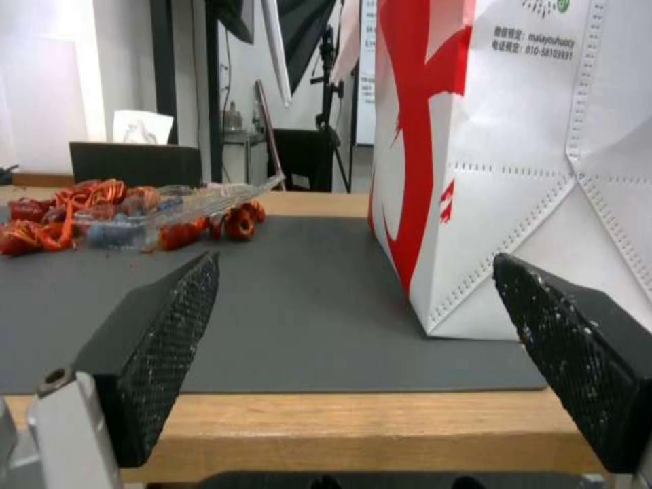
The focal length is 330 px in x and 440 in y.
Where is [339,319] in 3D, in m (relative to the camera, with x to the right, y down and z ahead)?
(0.012, 0.047, 0.285)

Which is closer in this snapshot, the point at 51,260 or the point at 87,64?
the point at 51,260

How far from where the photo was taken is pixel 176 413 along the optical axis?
0.629ft

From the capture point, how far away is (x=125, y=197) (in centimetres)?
49.3

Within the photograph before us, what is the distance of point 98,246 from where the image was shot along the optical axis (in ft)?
1.317

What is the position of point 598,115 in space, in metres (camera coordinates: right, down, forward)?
(0.187, -0.068, 0.224)

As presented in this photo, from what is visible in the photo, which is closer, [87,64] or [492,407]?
[492,407]

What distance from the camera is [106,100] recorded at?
773 mm

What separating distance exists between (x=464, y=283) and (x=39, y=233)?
450 mm

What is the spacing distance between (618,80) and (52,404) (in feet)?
1.029

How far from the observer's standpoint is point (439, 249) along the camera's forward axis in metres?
0.239

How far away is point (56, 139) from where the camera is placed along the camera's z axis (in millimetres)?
732

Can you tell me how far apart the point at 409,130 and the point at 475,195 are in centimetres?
7.6

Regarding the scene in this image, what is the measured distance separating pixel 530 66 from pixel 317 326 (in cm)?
20.7

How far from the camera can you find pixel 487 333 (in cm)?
25.3

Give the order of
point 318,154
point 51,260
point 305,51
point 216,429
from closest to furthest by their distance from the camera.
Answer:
point 216,429 < point 51,260 < point 305,51 < point 318,154

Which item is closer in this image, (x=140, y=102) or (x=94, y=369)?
(x=94, y=369)

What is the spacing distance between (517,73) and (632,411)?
19.6cm

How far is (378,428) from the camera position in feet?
0.610

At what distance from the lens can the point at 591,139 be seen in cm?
22.7

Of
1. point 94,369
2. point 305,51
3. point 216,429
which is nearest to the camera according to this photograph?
point 94,369

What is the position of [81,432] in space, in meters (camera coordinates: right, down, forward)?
(-0.046, 0.026, 0.061)

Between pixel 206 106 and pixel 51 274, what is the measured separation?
1076 millimetres
